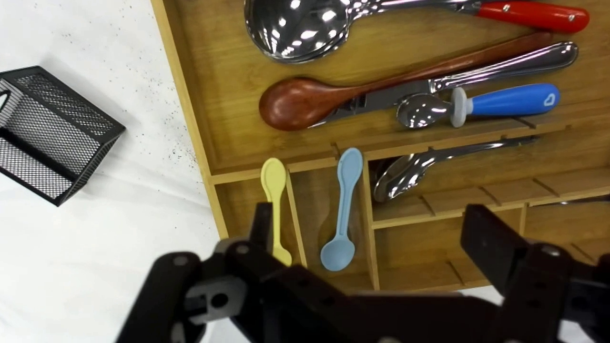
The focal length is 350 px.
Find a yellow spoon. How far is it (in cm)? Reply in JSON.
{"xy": [274, 170], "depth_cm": 26.5}
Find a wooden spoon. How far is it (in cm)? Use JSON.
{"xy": [299, 100], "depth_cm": 26.6}
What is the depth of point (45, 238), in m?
0.46
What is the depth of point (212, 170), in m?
0.28
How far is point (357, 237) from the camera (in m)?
0.32
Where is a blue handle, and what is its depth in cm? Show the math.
Pixel: (524, 100)
Opposite edges: (472, 106), (559, 96)
Size in the image = sqrt((559 - 472)^2 + (106 - 96)^2) = 88 px
Physical size ≈ 6.9 cm
Distance = focal length * physical size / size in the image = 350 * 6.9 / 88 = 27.4 cm
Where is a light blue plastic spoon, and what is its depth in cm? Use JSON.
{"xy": [340, 249], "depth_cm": 31.7}
